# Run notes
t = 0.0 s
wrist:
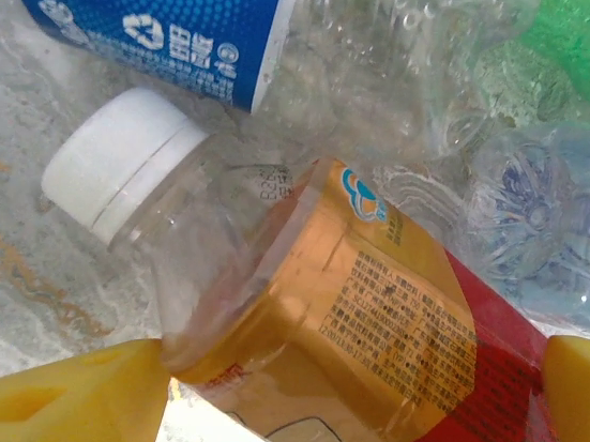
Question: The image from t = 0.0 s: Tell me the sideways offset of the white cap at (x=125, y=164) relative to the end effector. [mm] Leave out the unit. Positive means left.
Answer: 40

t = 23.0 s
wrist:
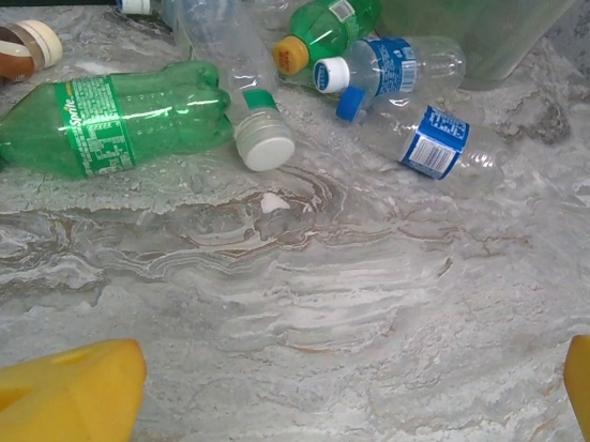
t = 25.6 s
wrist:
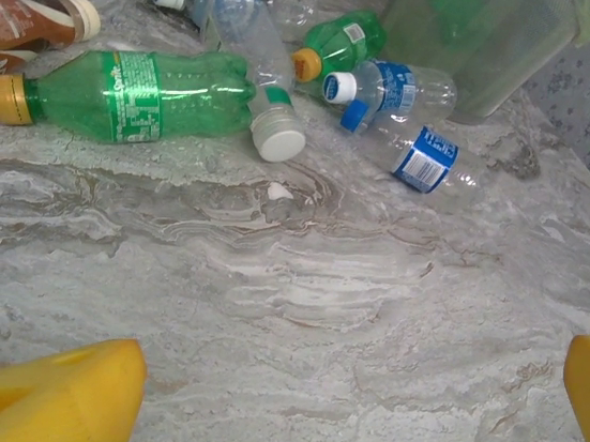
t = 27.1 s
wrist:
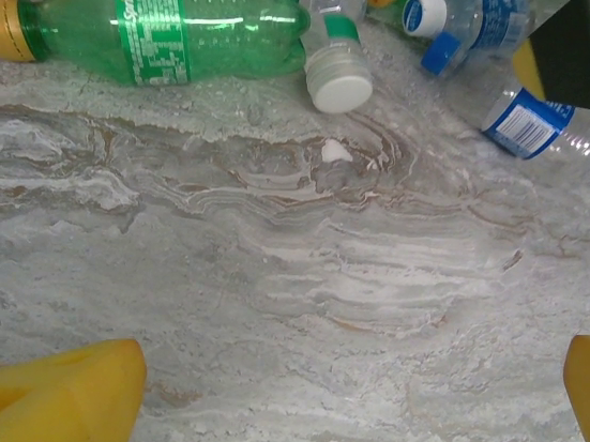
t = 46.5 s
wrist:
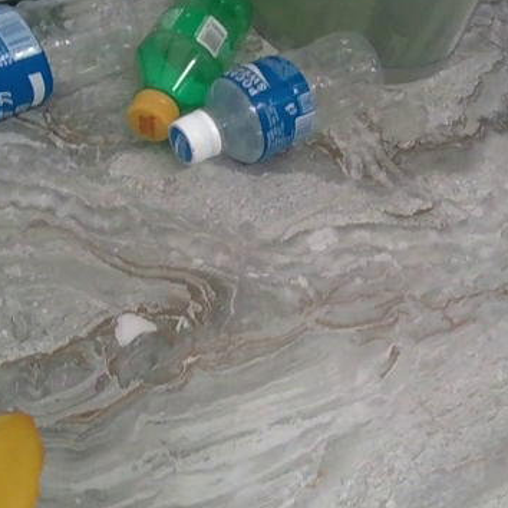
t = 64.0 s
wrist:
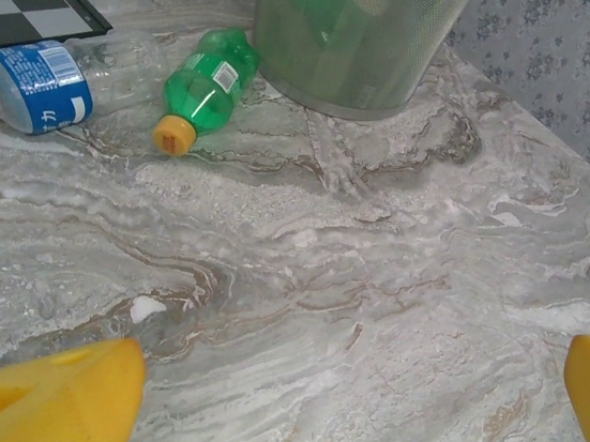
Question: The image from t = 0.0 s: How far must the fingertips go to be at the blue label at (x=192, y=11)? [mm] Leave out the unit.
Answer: 76

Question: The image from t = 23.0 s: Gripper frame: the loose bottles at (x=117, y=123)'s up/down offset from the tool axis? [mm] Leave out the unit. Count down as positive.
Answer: -7

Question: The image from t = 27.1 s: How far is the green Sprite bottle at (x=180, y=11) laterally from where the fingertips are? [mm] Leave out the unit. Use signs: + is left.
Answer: 87

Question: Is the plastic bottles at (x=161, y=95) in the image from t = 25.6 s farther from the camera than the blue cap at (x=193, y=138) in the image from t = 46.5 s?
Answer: Nope

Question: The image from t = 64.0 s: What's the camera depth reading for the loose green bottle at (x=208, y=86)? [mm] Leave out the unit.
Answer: 356

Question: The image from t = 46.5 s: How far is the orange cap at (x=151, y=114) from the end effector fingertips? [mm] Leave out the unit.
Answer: 300

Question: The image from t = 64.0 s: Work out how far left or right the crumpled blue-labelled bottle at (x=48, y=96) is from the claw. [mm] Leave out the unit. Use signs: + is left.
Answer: 224

